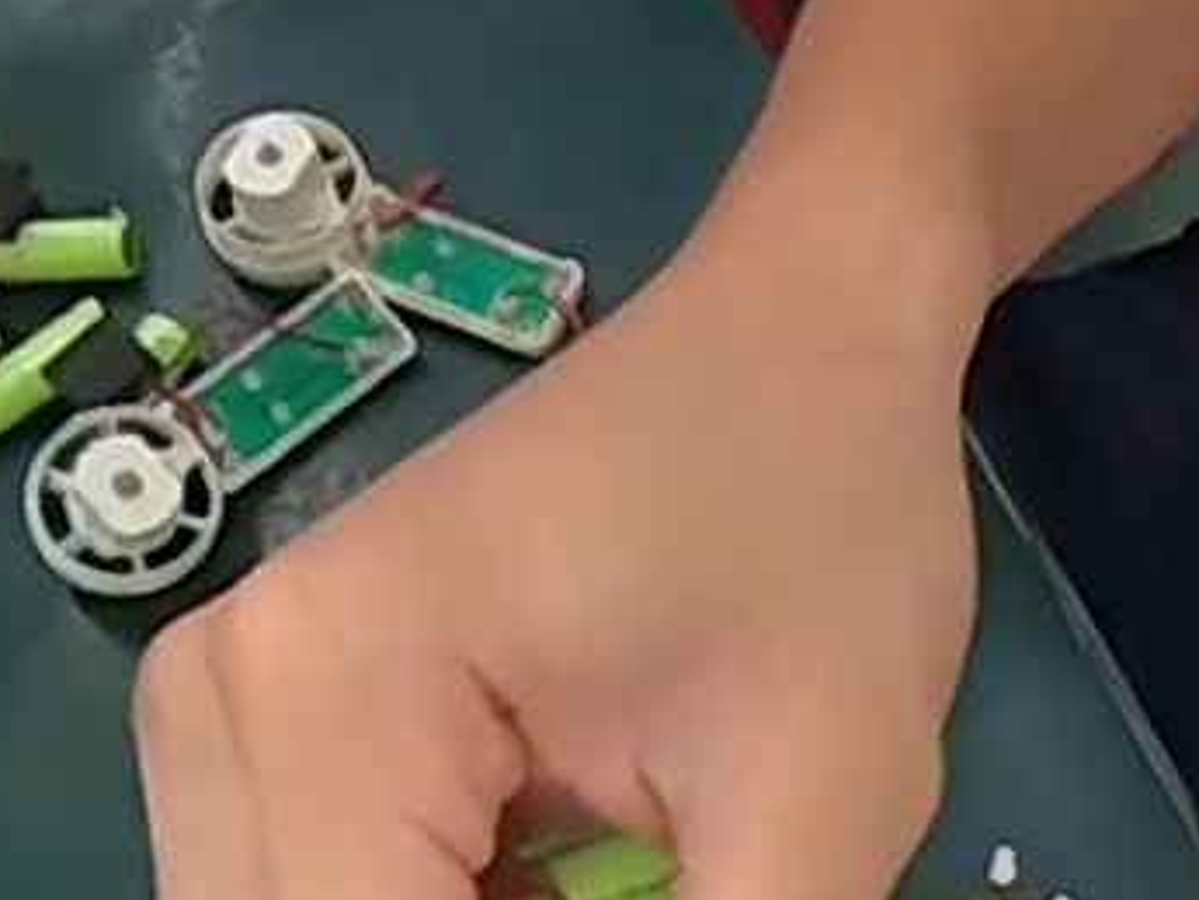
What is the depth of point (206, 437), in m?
0.44
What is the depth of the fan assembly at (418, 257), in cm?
48.3
